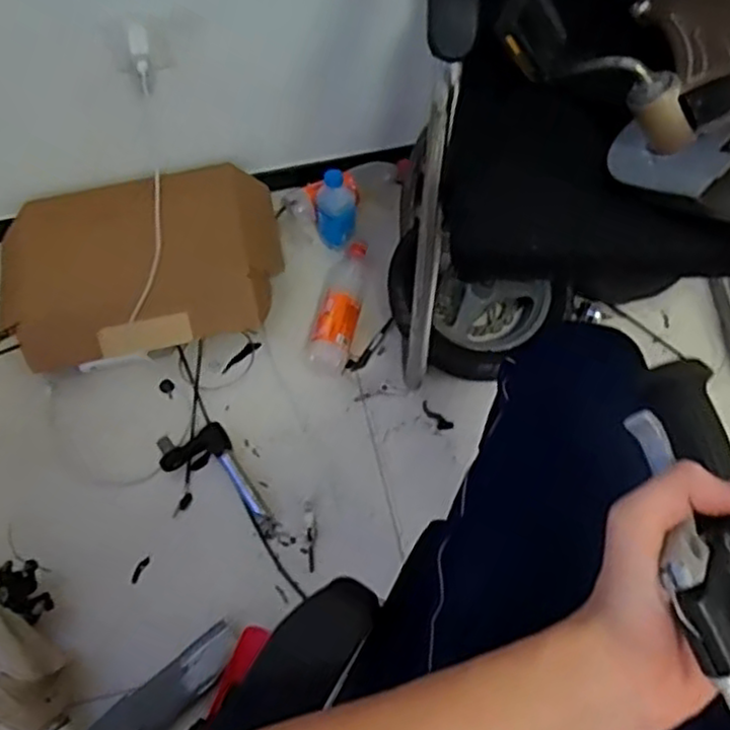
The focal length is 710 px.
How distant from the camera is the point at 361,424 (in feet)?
3.57

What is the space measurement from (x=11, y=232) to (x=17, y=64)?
0.28m

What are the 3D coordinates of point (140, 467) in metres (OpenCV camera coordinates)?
(-0.328, 0.148, 1.043)

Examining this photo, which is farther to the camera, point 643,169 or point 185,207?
point 185,207

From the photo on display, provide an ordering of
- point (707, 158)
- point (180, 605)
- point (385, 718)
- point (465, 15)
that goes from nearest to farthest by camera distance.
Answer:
point (385, 718)
point (465, 15)
point (707, 158)
point (180, 605)

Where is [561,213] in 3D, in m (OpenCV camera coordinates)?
(0.207, -0.161, 0.739)

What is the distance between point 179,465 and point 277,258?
0.38m

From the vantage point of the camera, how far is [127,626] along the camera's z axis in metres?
0.95

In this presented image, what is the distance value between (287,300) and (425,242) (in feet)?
1.48

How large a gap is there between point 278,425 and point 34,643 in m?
0.42

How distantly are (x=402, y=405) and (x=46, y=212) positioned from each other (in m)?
0.68

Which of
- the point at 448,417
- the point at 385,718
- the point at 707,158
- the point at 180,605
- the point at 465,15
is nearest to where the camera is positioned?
the point at 385,718

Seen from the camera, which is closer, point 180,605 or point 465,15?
point 465,15

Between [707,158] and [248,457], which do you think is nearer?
[707,158]

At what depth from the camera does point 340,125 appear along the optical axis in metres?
1.25

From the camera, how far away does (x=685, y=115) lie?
65.8cm

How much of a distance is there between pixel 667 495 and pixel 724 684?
0.07m

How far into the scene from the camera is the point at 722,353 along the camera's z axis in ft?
3.66

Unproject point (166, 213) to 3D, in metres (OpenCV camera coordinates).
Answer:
(-0.284, -0.219, 1.004)

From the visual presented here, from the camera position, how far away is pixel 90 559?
985mm

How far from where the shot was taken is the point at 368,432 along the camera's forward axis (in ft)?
3.55

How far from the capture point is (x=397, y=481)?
1043 millimetres

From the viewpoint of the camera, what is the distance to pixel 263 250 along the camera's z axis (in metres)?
1.16
